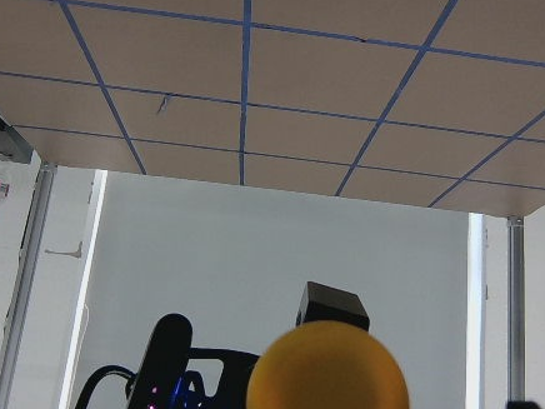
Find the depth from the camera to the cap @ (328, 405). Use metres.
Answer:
0.165m
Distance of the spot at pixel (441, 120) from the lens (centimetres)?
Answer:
98.2cm
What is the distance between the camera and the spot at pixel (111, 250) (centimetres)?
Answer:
246.7cm
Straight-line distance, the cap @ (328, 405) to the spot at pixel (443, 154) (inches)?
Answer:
40.0in
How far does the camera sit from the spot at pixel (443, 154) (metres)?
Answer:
1.120m
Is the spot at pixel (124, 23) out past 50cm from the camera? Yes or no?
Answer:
Yes
